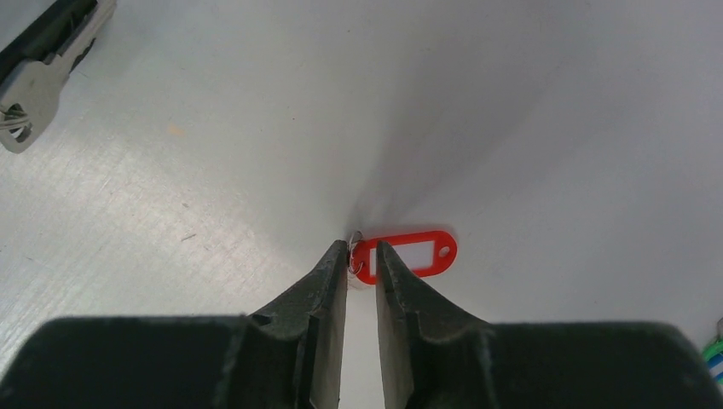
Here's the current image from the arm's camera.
Q1. Determine whether the gripper is lined up with the red tag to a tolerance of 0.02 metres. Answer in JSON.
A1. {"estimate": false}

Q2. Report the distance the red tag lies ahead of the fingertips along the gripper's heading. (Unit: m) Answer in JSON.
A2. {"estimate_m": 0.008}

Q3. The silver key, relative to the gripper: left side or right side? Answer in JSON.
A3. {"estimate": "left"}

